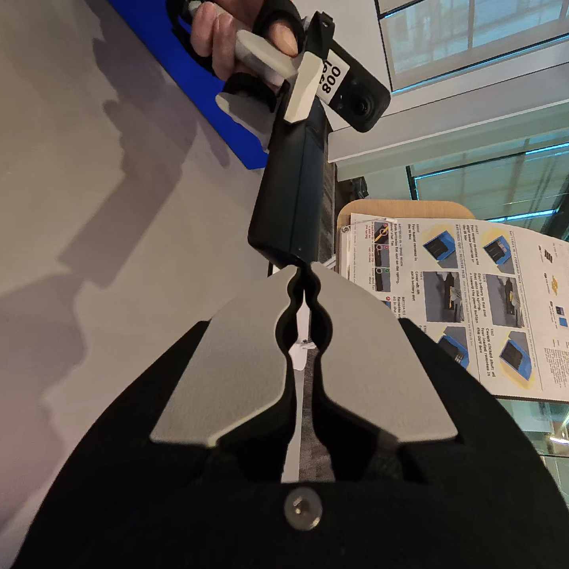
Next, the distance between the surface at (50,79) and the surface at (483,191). 531.1 cm
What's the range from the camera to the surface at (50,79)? 27.7 cm
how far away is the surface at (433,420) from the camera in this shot 6.5 cm
